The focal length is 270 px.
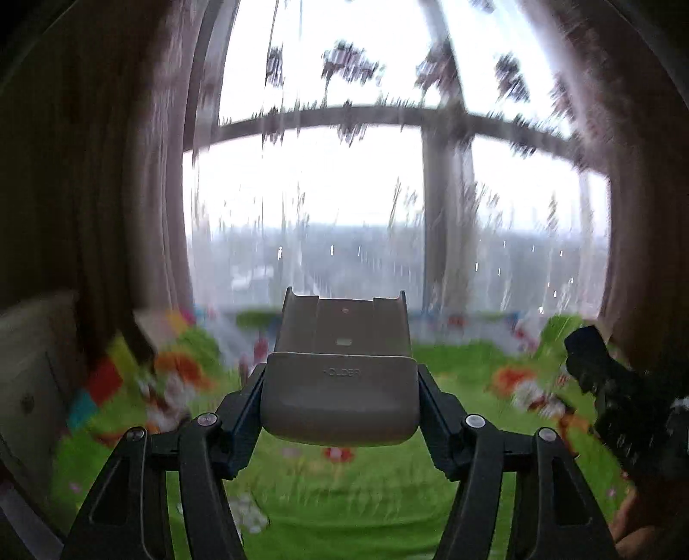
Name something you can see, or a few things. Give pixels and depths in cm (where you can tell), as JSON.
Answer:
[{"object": "green bedspread", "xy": [366, 495], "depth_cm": 21.5}, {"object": "sheer patterned curtain", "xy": [495, 206], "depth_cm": 57.0}, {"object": "grey plastic holder", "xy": [340, 387], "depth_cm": 8.6}, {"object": "large window", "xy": [327, 194]}]

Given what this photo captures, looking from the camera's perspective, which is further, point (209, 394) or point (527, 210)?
point (527, 210)

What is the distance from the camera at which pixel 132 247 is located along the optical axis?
37.2 cm

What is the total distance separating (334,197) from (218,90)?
46.2 cm

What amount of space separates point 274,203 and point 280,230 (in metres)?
0.070

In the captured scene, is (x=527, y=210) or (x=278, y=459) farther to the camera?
(x=527, y=210)

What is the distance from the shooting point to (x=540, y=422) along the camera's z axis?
0.892 feet

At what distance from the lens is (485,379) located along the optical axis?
40.9 cm

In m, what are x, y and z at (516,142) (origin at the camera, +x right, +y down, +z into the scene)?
(0.466, -0.409, 0.498)

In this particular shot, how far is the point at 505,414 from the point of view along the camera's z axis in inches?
12.21

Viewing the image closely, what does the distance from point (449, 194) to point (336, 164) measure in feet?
0.925

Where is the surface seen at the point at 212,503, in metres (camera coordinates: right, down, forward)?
(-0.029, 0.047, 0.042)

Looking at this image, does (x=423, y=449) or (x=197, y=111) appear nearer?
(x=423, y=449)

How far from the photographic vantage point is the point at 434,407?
0.083 m

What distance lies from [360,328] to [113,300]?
0.517 meters

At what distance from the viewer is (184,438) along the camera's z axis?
0.062 metres

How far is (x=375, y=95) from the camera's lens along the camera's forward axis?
19.29 inches

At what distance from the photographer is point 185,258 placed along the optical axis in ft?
1.762
